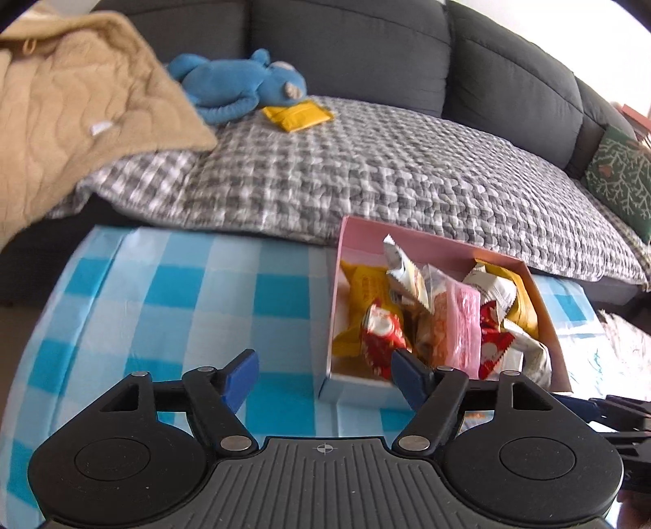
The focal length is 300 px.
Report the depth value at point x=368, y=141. The depth is 48.9 centimetres.
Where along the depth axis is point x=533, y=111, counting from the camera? Close to 71.2 centimetres.
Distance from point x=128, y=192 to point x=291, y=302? roughly 26.1 centimetres
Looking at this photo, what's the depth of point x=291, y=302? 30.8 centimetres, roughly.
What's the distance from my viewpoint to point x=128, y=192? 32.2 centimetres or so.
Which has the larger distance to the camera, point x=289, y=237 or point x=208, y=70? Point x=208, y=70 is further.
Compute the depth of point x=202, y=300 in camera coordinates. Looks like 28.7 centimetres.
